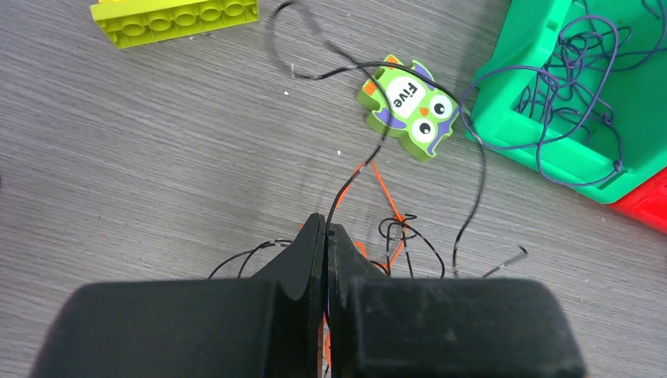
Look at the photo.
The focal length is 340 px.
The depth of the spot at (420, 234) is 24.3 cm.
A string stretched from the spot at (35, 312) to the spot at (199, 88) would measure 16.5 cm.
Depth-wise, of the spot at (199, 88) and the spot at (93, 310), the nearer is the spot at (93, 310).
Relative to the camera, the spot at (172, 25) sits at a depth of 22.2 cm.
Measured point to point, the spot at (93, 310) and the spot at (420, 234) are 22.9 cm apart.
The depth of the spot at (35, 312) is 19.5 cm.
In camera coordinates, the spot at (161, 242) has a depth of 21.2 cm.
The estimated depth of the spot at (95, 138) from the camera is 21.3 cm.
